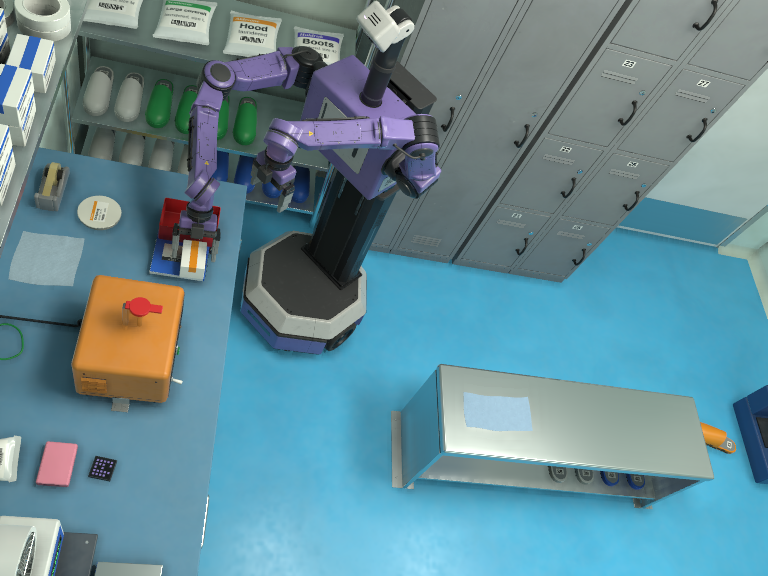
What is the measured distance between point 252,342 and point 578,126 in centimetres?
154.1

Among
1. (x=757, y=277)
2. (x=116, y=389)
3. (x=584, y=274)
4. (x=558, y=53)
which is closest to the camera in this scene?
(x=116, y=389)

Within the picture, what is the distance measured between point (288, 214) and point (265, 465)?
3.940 ft

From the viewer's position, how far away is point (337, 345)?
2.975 m

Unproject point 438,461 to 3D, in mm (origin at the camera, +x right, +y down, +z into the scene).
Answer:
(212, 675, 2739)

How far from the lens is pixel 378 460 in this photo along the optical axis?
2792mm

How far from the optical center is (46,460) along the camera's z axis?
5.328ft

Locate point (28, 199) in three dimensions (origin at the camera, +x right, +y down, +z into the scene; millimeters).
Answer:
(-1001, -249, 1982)

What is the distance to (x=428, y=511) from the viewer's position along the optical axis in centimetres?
274.3

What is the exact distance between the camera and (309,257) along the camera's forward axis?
2892 millimetres

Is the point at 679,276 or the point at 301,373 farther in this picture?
the point at 679,276

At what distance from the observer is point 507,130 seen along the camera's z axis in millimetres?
2658

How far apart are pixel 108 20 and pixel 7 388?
4.425ft

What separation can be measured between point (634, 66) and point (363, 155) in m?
1.055

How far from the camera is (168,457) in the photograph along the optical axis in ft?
5.666

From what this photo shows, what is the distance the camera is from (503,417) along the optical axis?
252.3 centimetres

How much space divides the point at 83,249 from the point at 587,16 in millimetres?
1687

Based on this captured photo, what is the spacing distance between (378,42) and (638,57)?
1090 millimetres

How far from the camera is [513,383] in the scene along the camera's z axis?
261.3cm

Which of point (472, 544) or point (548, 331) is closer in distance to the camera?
point (472, 544)

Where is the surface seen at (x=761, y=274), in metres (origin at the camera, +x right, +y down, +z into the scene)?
(2.164, -0.077, 4.034)

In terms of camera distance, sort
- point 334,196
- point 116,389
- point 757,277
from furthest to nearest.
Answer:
point 757,277
point 334,196
point 116,389

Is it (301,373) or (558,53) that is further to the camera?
(301,373)
